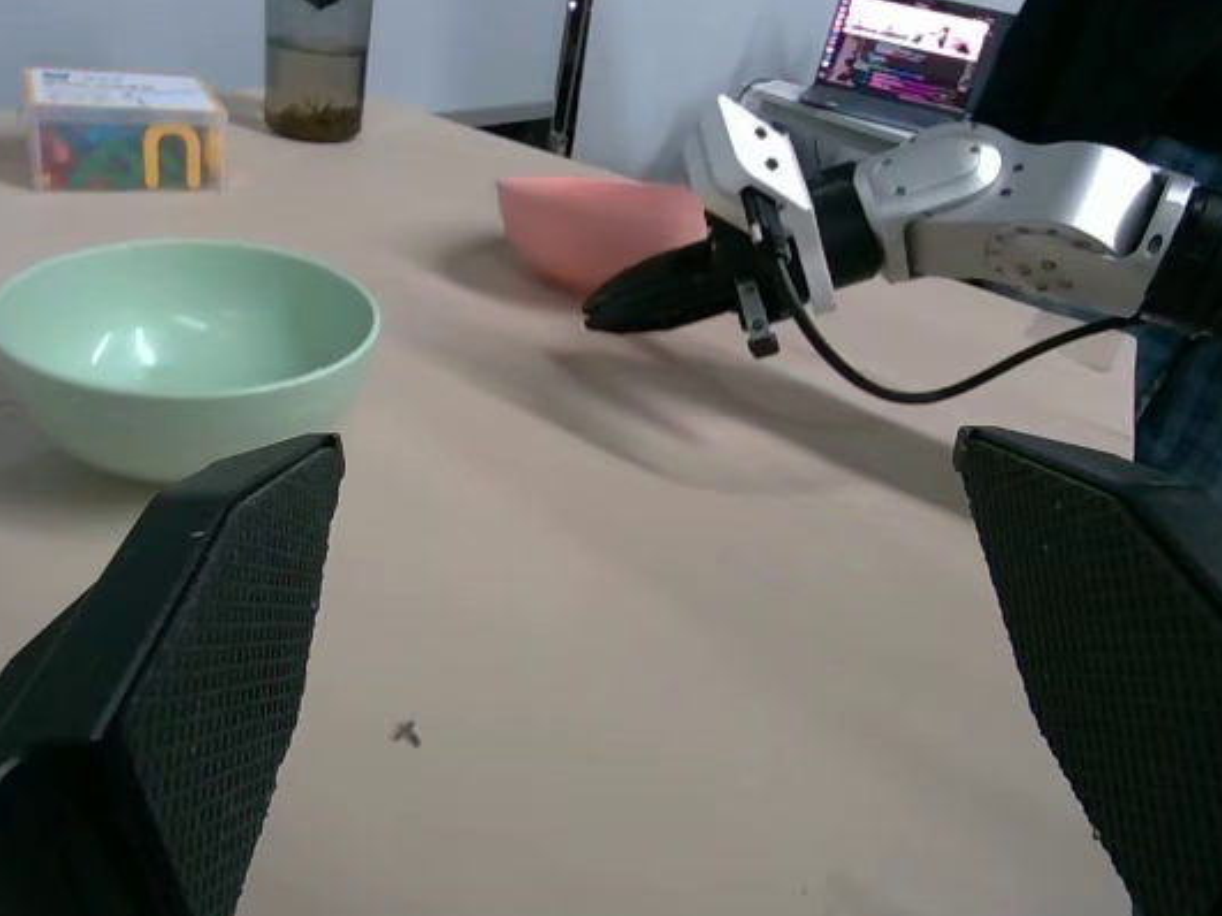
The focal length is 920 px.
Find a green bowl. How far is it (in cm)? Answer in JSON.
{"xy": [162, 357], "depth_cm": 37.0}
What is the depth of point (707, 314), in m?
0.435
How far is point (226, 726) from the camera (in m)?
0.070
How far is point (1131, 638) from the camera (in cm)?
7.2
